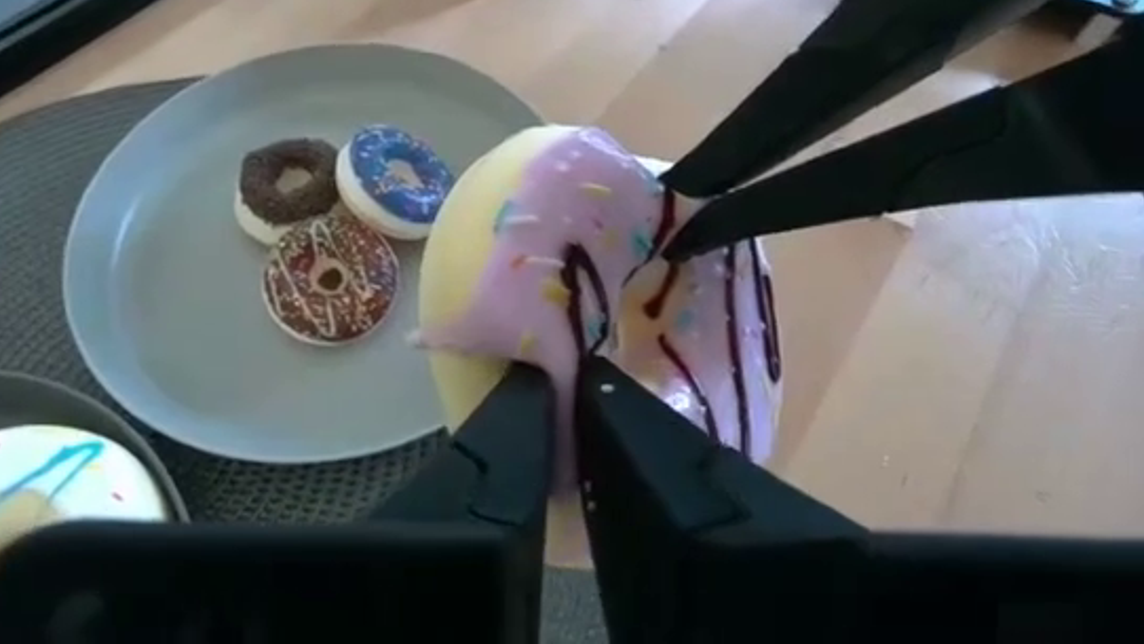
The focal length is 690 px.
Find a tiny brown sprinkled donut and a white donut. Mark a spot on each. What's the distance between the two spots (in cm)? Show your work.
Tiny brown sprinkled donut: pixel (332, 273), depth ≈ 24.7 cm
White donut: pixel (17, 478), depth ≈ 19.3 cm
Difference across the image ≈ 9.8 cm
Depth difference = 24.7 − 19.3 = 5.4 cm
Total distance = √(difference across the image² + depth difference²) = √(9.8² + 5.4²) = 11.2 cm
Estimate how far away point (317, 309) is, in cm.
24.2
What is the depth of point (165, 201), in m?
0.29
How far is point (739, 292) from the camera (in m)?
0.14
